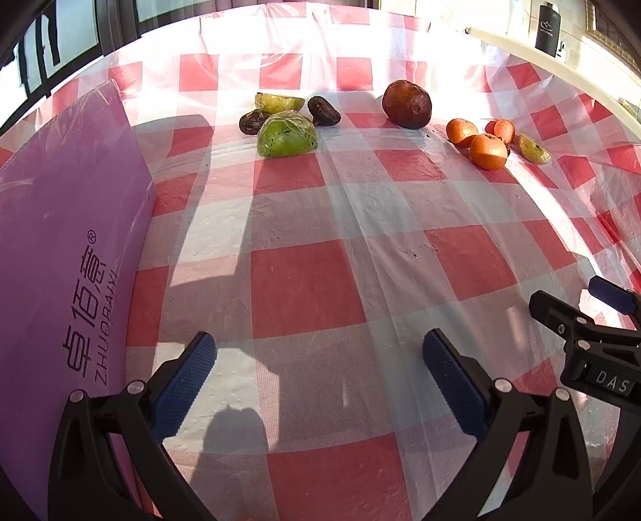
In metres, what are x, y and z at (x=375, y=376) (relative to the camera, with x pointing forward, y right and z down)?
(0.104, 0.025, 0.052)

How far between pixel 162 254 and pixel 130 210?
0.040 metres

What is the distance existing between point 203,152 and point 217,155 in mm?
26

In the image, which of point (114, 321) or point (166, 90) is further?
point (166, 90)

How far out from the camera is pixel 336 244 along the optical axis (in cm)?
15.1

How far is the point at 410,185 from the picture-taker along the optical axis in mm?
190

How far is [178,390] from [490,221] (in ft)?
0.739

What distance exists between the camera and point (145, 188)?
157 mm

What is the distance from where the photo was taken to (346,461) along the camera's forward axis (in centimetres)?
8.0

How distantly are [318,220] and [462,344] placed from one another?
11.6 centimetres

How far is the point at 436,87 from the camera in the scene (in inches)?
11.69

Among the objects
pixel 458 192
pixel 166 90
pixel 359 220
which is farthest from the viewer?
pixel 166 90

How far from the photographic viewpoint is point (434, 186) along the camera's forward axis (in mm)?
191

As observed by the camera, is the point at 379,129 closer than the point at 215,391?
No

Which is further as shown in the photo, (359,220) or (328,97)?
(328,97)

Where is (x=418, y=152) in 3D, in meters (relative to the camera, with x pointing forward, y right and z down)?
(0.228, 0.101, -0.112)

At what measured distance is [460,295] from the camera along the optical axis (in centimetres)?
12.8

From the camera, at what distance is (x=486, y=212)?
174 mm

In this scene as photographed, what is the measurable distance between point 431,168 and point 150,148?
32.6 centimetres

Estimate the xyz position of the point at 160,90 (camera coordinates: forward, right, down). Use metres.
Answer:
(0.221, -0.208, -0.224)

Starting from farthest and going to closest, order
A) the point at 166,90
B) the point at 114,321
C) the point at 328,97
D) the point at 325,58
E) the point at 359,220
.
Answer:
the point at 328,97
the point at 325,58
the point at 166,90
the point at 359,220
the point at 114,321

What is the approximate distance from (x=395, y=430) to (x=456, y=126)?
0.298m

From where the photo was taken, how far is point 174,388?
67 millimetres
